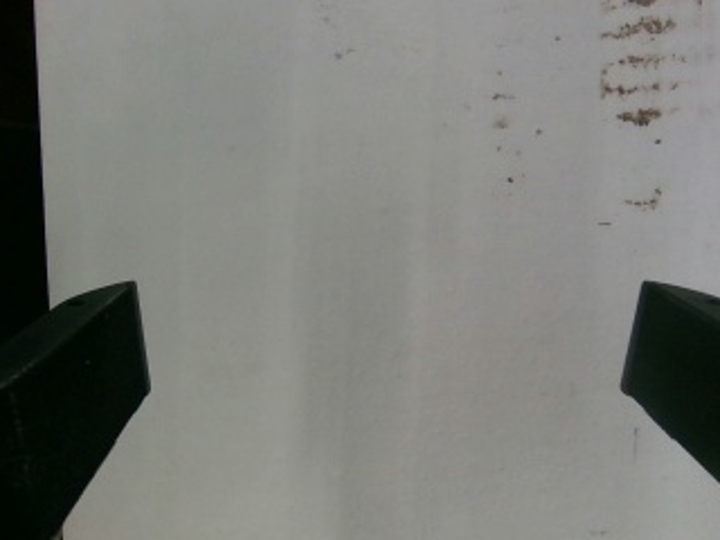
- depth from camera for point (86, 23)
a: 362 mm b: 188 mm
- b
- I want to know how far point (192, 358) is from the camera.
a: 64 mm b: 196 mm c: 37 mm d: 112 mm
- b
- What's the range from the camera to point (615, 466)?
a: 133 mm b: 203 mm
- b
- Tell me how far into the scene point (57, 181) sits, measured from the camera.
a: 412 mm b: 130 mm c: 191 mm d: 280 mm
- c
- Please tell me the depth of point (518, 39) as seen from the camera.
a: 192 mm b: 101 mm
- a
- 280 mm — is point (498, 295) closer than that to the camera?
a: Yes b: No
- a
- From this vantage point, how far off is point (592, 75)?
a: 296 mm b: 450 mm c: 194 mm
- c
